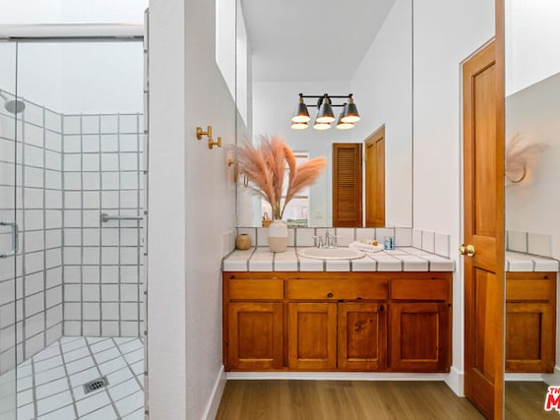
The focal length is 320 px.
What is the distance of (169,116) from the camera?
124 cm

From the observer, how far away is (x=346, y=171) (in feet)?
8.83

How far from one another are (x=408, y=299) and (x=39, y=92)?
9.07 ft

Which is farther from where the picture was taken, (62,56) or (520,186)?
(62,56)

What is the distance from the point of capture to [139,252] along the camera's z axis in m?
2.36

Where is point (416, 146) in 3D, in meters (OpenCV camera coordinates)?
(1.06, -0.49, 2.47)

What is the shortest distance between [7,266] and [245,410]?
142cm

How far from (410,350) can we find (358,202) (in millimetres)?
1169

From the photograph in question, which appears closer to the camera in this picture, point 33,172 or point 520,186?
point 520,186

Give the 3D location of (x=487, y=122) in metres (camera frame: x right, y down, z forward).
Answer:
(1.11, -0.47, 1.72)

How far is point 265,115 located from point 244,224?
3.08 feet

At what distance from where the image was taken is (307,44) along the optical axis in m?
2.70

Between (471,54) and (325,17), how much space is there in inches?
48.7

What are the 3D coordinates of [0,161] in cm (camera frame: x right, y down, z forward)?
(-118, -20, 133)

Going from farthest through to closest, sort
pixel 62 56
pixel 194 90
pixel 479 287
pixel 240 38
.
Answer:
pixel 240 38, pixel 62 56, pixel 479 287, pixel 194 90

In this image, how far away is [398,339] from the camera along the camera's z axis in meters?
2.09

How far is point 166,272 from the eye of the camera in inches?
49.1

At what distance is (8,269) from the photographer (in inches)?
56.0

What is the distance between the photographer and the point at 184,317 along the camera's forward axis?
1253 millimetres

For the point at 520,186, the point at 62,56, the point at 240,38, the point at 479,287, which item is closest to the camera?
the point at 520,186

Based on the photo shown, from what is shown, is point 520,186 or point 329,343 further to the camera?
point 329,343

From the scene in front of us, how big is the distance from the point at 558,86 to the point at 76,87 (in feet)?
8.82

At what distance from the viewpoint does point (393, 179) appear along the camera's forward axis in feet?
8.67
